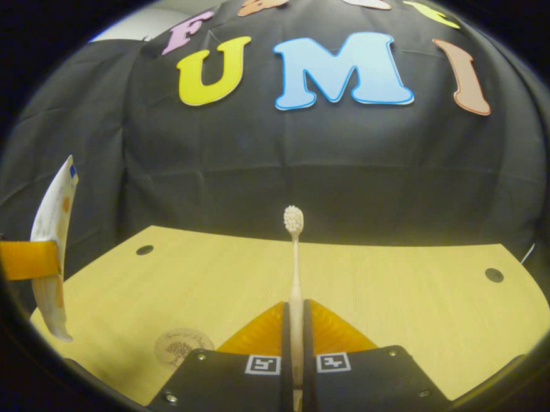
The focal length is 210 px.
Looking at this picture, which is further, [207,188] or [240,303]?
[207,188]

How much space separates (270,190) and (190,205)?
32.5 cm

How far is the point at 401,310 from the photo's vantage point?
8.24 inches

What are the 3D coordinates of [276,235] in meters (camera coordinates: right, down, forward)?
(0.004, 0.097, 0.584)

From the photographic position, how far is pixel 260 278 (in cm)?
33.6

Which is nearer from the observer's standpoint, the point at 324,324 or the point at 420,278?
the point at 324,324

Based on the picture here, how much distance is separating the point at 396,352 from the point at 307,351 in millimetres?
42

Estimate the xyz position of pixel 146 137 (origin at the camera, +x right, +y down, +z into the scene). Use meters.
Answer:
(-0.542, -0.330, 0.663)

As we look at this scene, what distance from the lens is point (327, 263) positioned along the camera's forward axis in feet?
1.188

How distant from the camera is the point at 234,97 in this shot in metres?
0.516

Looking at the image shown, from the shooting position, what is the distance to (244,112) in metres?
0.519

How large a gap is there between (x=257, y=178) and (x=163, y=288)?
39.8 centimetres

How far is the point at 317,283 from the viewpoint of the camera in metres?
0.309

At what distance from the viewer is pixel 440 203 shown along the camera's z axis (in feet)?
1.245

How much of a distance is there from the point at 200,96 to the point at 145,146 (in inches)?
13.25

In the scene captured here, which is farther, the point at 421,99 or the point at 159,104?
the point at 159,104

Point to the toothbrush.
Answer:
[294, 275]

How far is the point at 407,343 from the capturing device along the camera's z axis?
0.149 m
